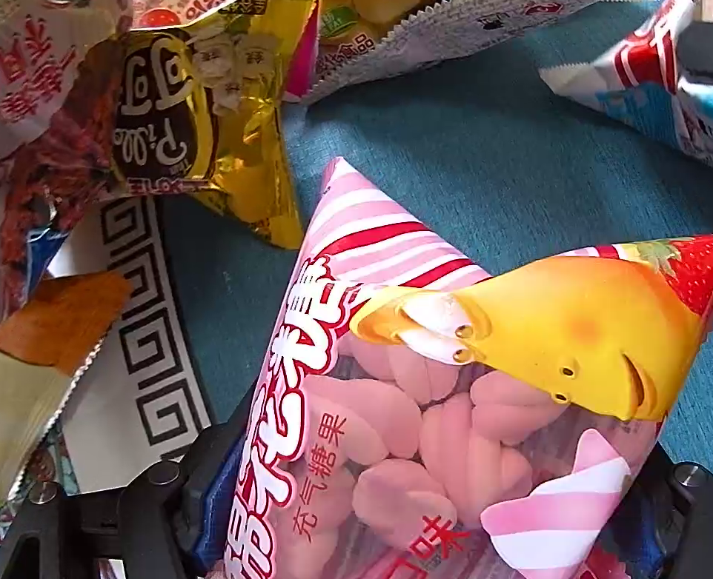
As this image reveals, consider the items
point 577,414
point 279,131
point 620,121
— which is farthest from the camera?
point 620,121

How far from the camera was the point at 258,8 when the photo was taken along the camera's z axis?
112mm

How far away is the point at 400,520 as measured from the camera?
0.072 metres

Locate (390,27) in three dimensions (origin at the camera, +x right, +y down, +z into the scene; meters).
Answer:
(0.009, -0.087, 0.134)

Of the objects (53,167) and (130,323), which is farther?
(130,323)

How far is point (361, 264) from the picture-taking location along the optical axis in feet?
0.277

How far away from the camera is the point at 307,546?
7.3 centimetres

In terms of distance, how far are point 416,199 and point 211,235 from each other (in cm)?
7.4

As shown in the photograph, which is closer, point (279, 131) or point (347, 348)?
point (347, 348)

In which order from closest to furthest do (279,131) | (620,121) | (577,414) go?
(577,414) < (279,131) < (620,121)

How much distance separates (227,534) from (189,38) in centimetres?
12.0

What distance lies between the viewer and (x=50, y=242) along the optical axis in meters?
0.091

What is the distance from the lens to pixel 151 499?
0.260 ft

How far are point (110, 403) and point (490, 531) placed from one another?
0.136 metres

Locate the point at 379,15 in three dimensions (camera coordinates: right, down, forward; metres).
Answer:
(0.005, -0.090, 0.131)

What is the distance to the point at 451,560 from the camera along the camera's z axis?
0.069 metres

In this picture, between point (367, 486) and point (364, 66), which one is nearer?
point (367, 486)

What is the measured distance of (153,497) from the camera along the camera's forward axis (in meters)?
0.080

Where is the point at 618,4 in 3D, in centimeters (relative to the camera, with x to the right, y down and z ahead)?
(13.4, -15.3, 17.7)

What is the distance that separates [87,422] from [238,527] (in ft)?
0.330

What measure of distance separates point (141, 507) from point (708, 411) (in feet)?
0.570

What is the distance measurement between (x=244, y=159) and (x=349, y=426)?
8.9 cm

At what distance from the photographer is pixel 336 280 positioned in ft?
0.276
